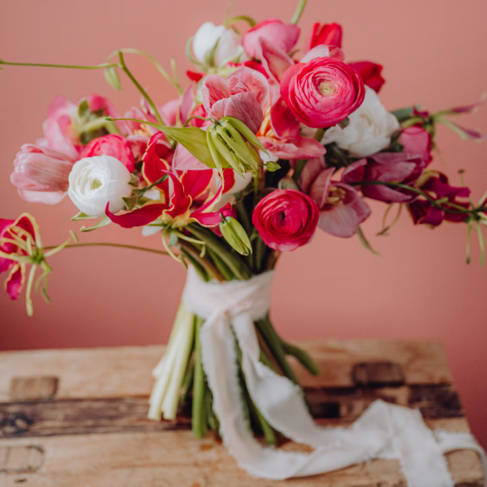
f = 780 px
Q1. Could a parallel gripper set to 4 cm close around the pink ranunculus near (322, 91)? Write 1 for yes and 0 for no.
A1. 0

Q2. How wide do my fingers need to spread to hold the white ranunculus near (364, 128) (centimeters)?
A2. 4.8 cm

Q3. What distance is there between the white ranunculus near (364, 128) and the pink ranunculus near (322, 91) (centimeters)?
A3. 9.1 cm

